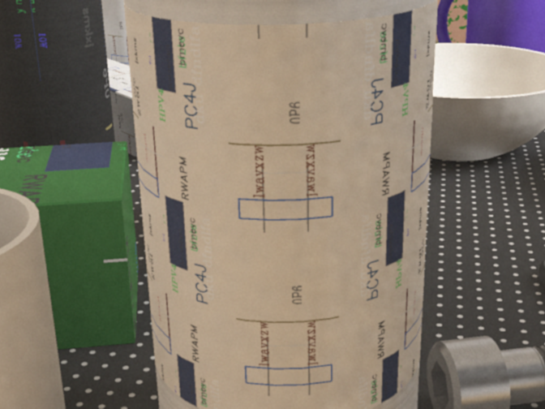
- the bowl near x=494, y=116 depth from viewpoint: 51.7 centimeters
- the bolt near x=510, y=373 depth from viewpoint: 30.4 centimeters
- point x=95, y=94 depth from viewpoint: 52.4 centimeters
